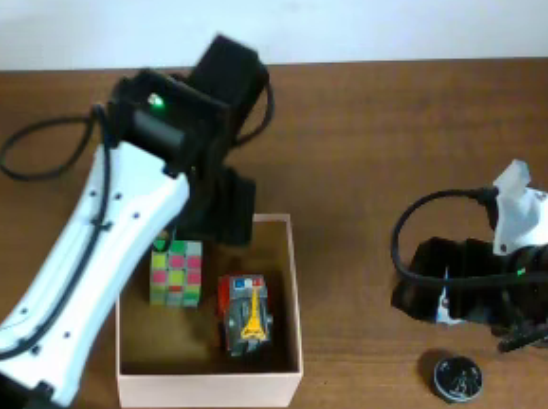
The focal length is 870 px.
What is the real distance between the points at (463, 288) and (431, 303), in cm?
3.0
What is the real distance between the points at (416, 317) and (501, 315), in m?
0.064
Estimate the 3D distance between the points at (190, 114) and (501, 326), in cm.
30.0
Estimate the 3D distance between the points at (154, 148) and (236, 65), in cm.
12.2
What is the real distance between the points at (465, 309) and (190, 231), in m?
0.239
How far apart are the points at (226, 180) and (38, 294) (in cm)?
26.4
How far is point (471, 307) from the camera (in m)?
0.671
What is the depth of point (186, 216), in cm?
73.6
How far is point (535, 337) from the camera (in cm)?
69.2
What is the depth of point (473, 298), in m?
0.673
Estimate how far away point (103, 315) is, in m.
0.596
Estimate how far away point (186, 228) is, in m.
0.764
